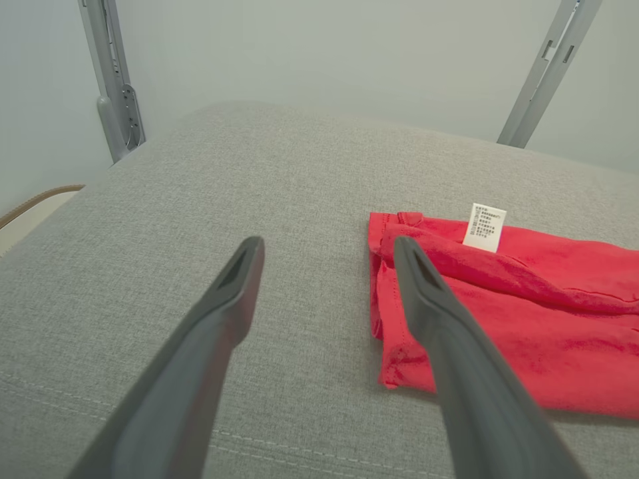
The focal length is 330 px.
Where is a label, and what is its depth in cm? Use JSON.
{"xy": [482, 235], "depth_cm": 23.4}
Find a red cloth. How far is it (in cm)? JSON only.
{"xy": [592, 310], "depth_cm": 23.6}
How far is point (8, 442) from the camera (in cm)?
18.5
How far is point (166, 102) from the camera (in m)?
0.874
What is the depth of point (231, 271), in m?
0.087
